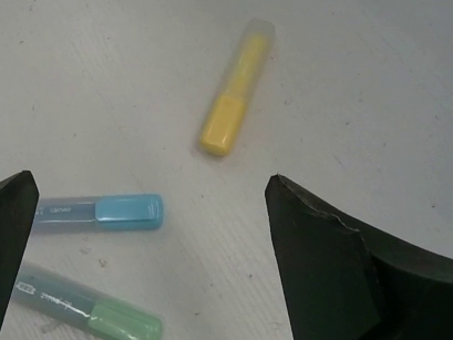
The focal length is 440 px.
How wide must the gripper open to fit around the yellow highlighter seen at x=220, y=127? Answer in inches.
0.8
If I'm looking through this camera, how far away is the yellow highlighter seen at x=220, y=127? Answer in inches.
12.1
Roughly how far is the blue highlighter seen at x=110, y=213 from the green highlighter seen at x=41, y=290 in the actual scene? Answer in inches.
2.6
